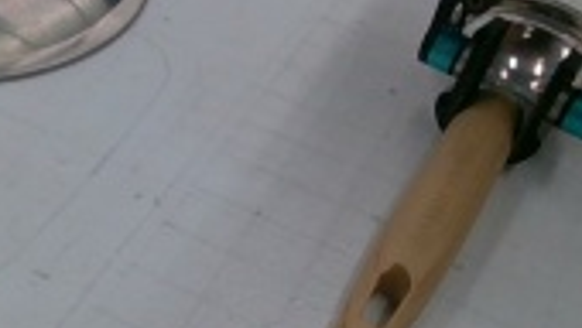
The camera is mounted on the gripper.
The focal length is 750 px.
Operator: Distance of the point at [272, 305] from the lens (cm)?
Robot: 22.3 cm
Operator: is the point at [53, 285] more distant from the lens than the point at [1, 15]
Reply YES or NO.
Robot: NO
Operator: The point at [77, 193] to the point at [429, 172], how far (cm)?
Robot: 11.7 cm
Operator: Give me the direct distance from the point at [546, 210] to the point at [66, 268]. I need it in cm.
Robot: 16.7 cm
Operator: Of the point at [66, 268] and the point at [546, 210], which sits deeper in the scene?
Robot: the point at [546, 210]
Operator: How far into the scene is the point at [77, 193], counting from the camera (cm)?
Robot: 24.2 cm
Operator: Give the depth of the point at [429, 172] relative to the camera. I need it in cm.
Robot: 25.5 cm
